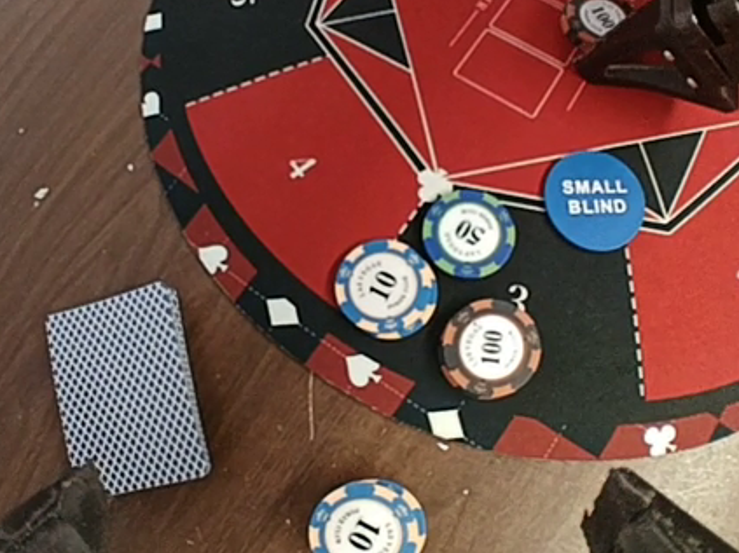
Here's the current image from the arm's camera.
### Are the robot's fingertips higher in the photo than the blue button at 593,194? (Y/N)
N.

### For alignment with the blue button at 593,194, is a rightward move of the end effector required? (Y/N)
Y

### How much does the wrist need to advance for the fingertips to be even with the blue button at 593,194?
Roughly 16.8cm.

